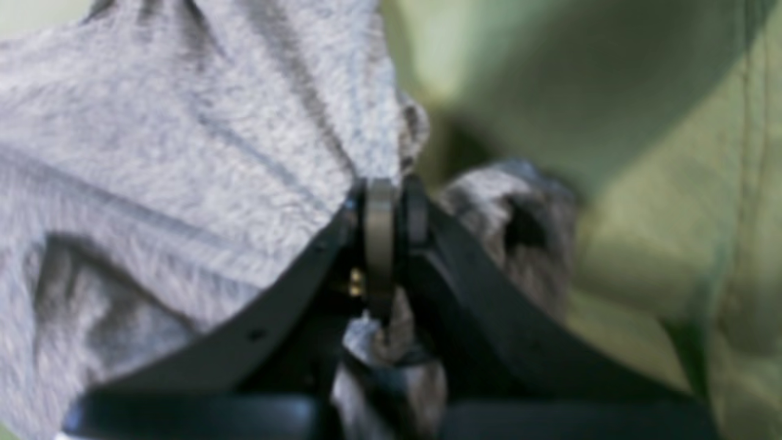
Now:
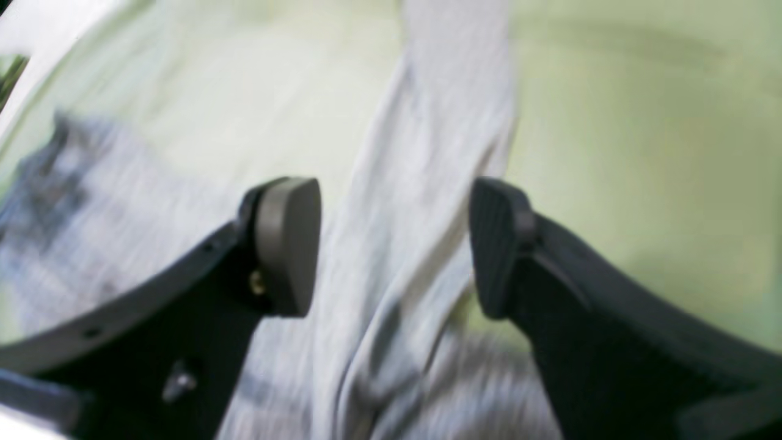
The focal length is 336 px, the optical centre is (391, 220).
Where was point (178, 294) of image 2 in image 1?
on the gripper
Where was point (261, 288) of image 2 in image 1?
on the gripper
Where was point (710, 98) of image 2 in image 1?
out of view
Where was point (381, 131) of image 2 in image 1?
out of view
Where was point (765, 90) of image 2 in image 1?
out of view
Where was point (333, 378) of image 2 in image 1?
[24, 239]
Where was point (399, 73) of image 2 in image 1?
out of view
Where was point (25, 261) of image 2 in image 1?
out of view
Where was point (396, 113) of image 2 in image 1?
out of view
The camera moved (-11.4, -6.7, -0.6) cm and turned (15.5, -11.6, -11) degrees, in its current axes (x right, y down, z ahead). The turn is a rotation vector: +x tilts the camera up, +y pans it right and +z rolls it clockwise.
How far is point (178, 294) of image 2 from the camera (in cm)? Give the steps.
In image 1: it moves with the camera, so can't triangulate
Depth by eye ≈ 6.2 cm
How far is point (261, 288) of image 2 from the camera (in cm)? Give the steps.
In image 1: it moves with the camera, so can't triangulate
Depth by eye ≈ 8.6 cm
